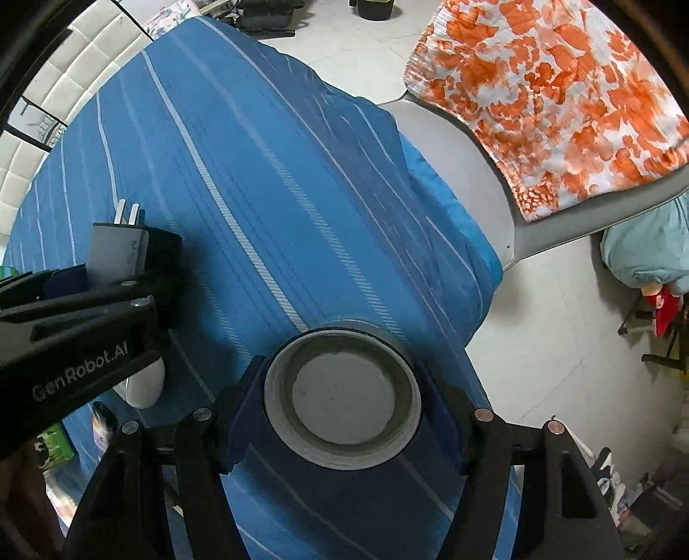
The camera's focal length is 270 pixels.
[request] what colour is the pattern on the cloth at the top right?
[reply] it's orange on a white background.
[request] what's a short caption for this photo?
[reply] gripper holding a round container over striped fabric
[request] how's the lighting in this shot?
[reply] fairly even indoor light, with some soft shadows
[request] what is distance of the surface at x=476, y=211 to the camera
(in millimetres)
[reply] 408mm or so.
